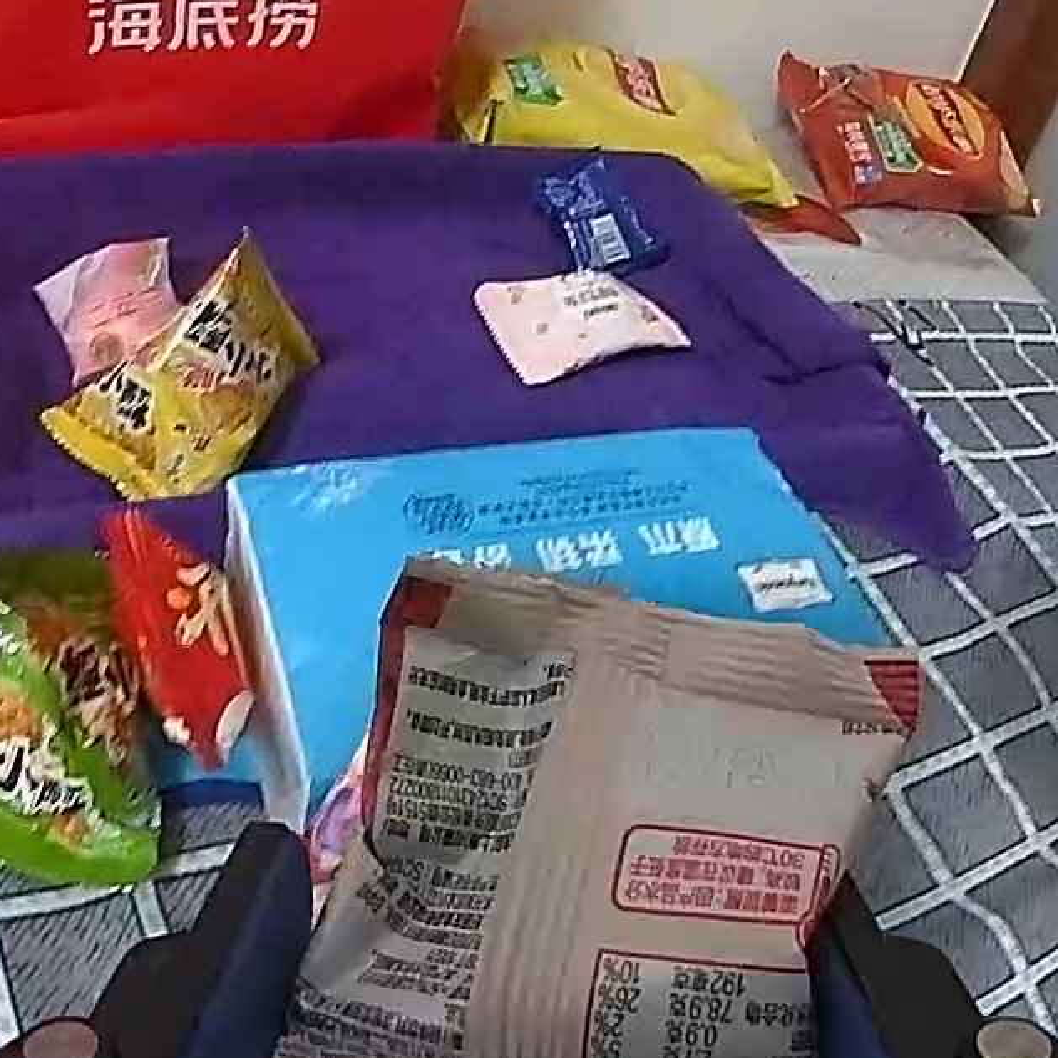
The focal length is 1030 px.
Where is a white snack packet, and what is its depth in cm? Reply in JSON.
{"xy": [554, 983], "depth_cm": 9.5}
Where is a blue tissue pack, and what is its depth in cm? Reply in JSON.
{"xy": [677, 514], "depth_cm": 26.7}
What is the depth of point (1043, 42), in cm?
61.6
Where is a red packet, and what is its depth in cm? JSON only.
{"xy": [174, 605], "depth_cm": 20.6}
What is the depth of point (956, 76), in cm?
67.5
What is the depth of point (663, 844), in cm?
10.0
